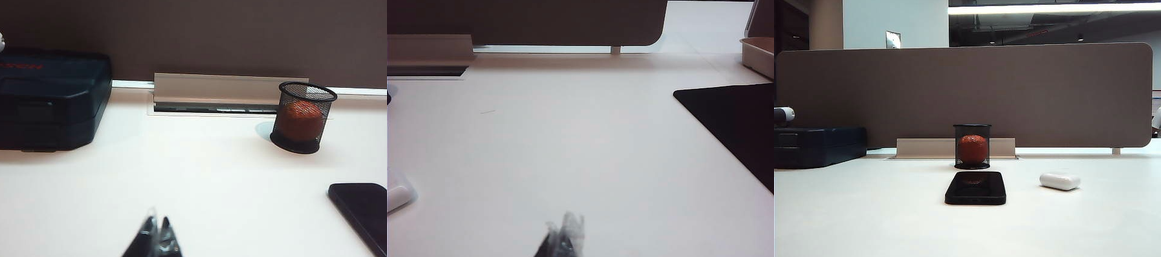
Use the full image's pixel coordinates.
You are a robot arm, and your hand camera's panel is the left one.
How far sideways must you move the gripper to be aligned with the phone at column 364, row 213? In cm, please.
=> 21.8 right
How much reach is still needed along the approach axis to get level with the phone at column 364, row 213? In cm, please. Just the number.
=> 18.3
